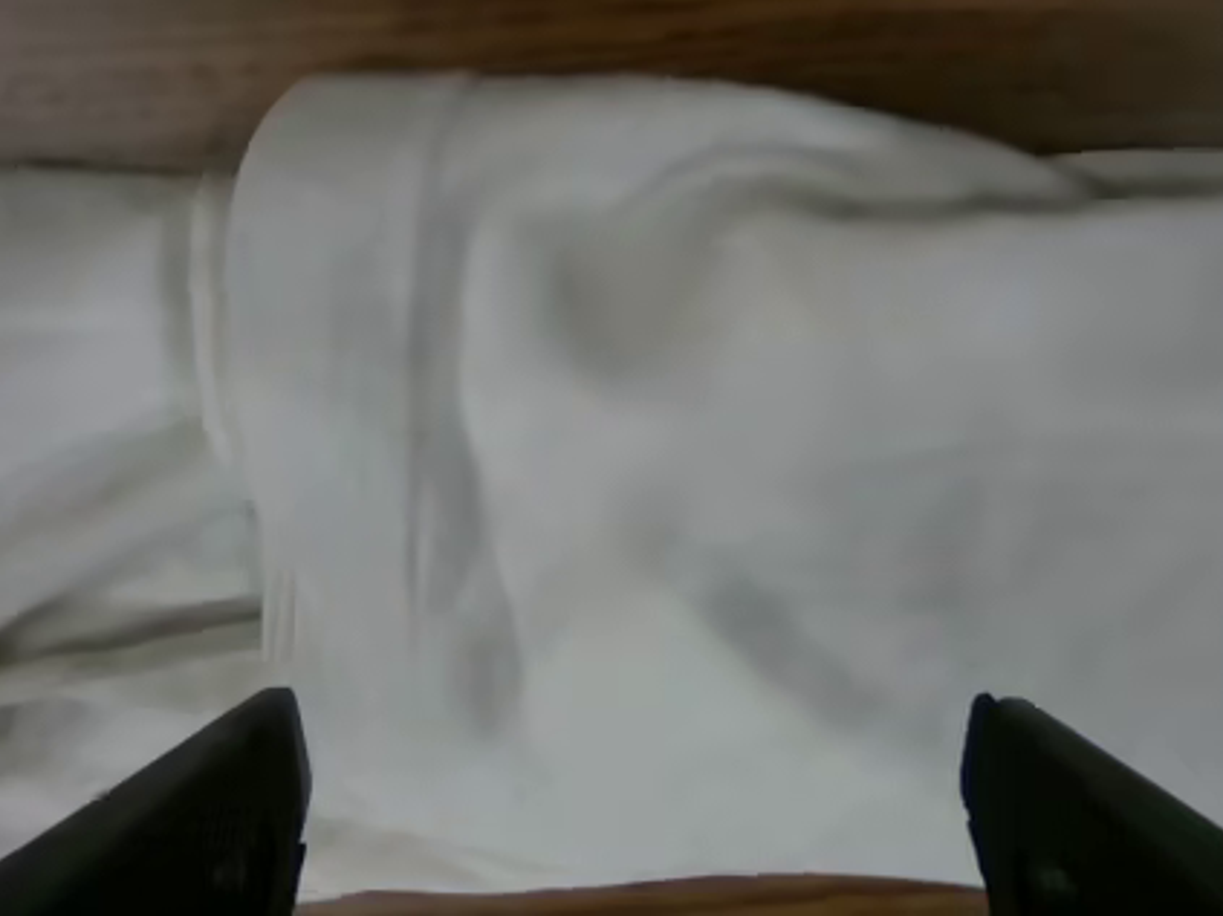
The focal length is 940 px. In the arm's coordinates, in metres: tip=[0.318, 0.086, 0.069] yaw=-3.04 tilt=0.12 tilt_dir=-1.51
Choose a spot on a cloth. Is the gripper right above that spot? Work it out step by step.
Cloth: pixel (758, 420)
Going straight down, the gripper lands at: (656, 473)
Offset right in the image ~ 0.017 m
Offset up in the image ~ 0.010 m
Image right, in the arm's axes = (cos(yaw), sin(yaw)) = (cos(-3.04), sin(-3.04)) = (-0.995, -0.101)
Image up, in the arm's axes = (-sin(yaw), cos(yaw)) = (0.101, -0.995)
Move = offset right * image right + offset up * image up = 0.017 * (-0.995, -0.101) + 0.010 * (0.101, -0.995) = (-0.016, -0.012) m
New position = tip + move = (0.318, 0.086) + (-0.016, -0.012) = (0.302, 0.074) m
Length of the move = sqrt((-0.016)**2 + (-0.012)**2) = 0.02000 m
Lined up (within 0.02 m)? 0.02000 >= 0.02, so no
